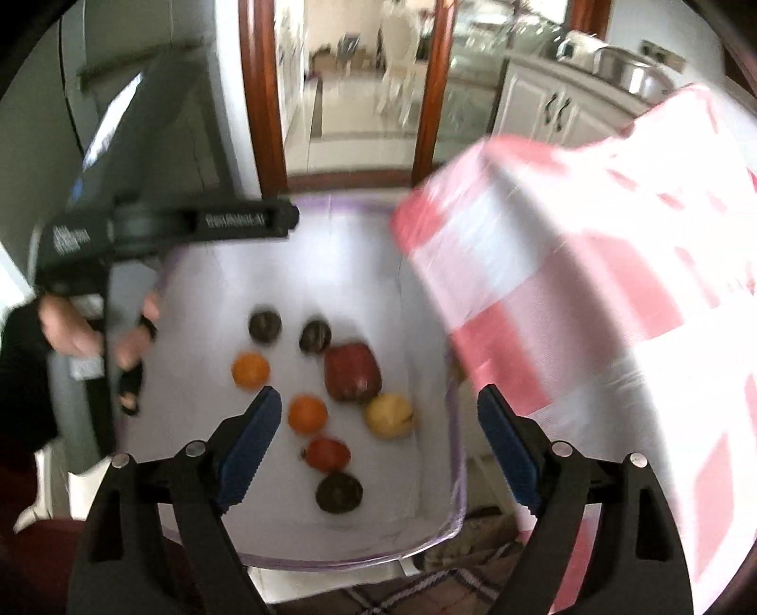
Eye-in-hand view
[request] How broad is the yellow fruit at pixel (389, 415)?
[reply] ~4.7 cm
[request] How far does the red fruit at pixel (329, 453) sit from the yellow fruit at pixel (389, 415)?
[reply] ~6.5 cm
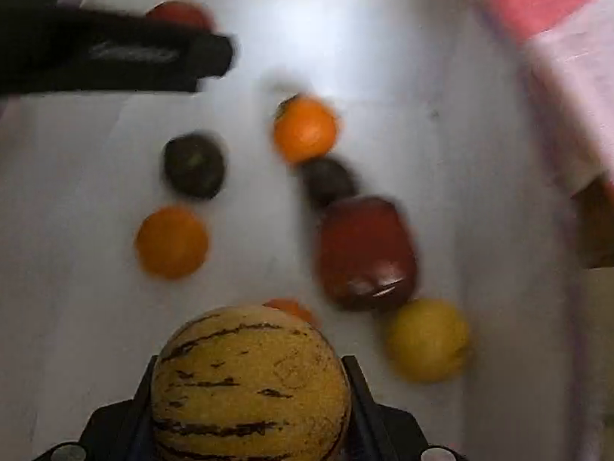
[request] How broad is the oranges?
[reply] ~4.2 cm
[request] How far does the apple at pixel (366, 252) sit from the striped melon at pixel (250, 403)?
[reply] ~14.5 cm
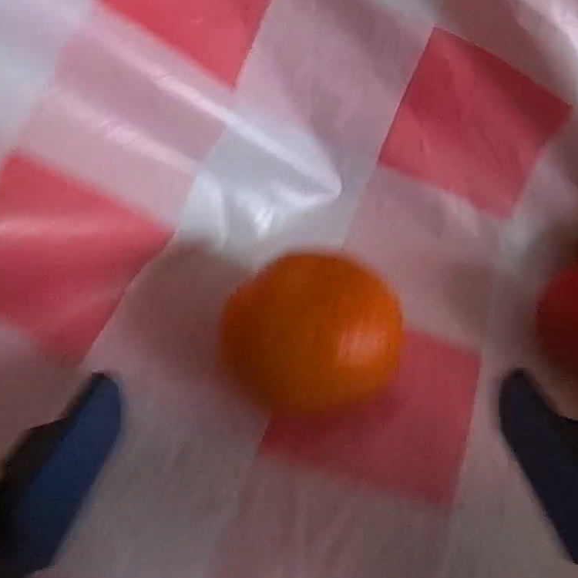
[request] How broad is the round orange fruit?
[reply] ~4.6 cm
